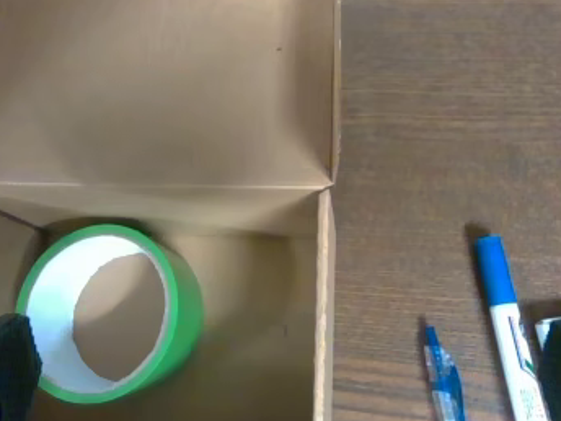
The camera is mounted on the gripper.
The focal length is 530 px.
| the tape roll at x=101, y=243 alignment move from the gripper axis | 10.9 cm left / 10.5 cm down. |
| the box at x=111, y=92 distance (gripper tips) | 19.9 cm. |
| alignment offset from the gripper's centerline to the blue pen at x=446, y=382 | 8.3 cm right / 16.2 cm down. |
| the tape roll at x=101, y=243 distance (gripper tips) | 23.4 cm. |
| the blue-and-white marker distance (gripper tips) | 23.2 cm. |
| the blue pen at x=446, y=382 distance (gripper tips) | 22.7 cm. |
